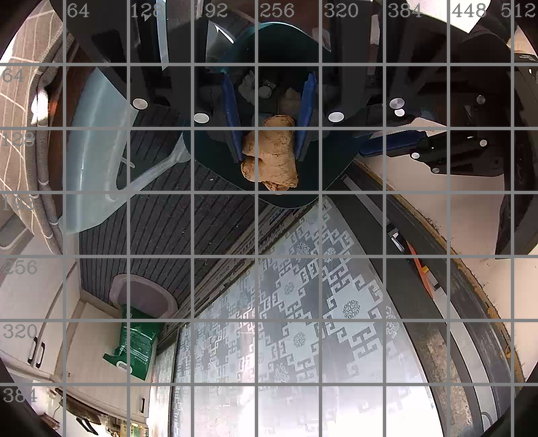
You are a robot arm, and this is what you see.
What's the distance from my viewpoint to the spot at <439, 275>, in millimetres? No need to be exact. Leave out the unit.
160
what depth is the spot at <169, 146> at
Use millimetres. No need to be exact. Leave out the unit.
506
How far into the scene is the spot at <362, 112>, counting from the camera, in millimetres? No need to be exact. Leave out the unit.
126
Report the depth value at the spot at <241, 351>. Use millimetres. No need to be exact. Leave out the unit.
389
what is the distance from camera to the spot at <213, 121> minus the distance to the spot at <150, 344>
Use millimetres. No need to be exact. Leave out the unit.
-765
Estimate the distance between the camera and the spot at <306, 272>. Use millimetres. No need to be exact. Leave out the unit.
381
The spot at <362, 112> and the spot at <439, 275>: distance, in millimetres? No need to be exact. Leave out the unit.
190
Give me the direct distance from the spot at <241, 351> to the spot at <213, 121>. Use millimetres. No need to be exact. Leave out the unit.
477
